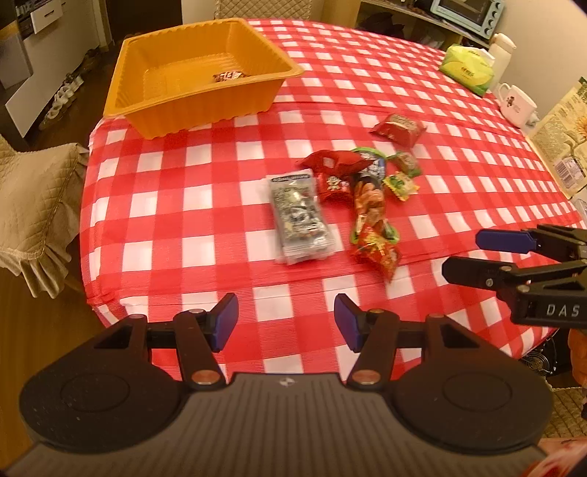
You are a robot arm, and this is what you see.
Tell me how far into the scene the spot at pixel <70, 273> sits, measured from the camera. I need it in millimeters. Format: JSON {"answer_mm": 807}
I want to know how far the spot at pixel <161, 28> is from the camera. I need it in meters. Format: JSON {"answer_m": 2.125}
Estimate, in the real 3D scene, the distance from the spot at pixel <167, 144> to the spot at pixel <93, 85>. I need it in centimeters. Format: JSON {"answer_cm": 232.2}
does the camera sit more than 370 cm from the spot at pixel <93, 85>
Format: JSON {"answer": false}
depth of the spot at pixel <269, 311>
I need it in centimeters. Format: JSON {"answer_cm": 20.4}
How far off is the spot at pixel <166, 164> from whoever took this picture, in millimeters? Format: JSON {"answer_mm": 268}
